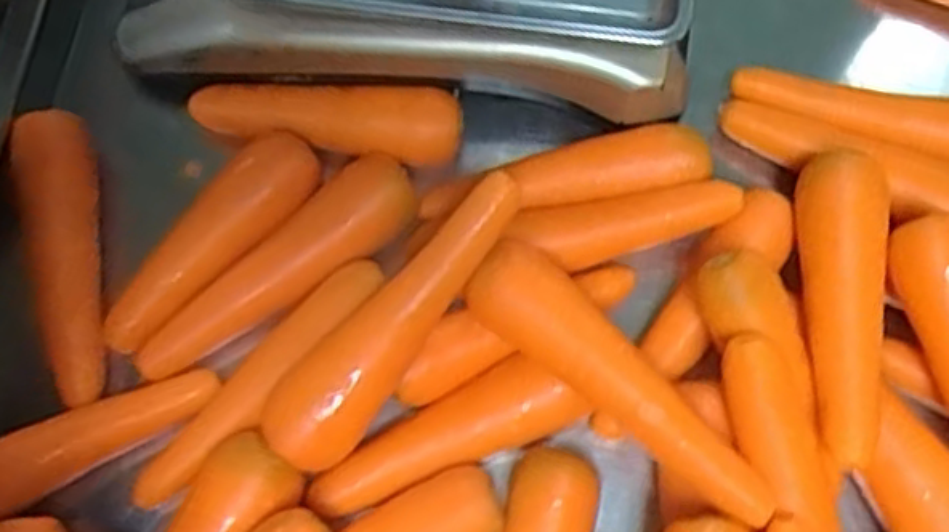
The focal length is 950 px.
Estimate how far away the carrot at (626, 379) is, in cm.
48.4
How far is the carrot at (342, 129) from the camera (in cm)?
56.2
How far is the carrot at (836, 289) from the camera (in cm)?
50.4
